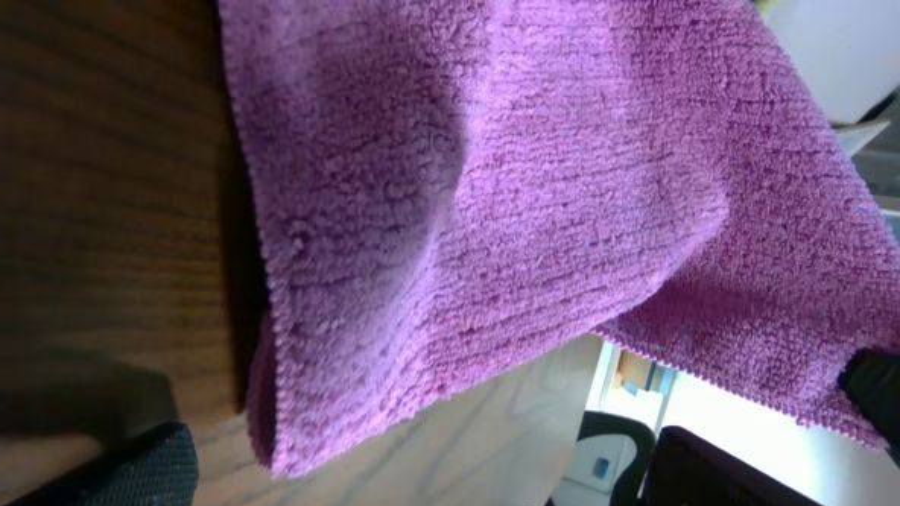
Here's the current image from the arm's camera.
To center on the cloth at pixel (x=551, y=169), the arm must translate right.
To be level with the cloth, the gripper must still advance 3.2 inches.
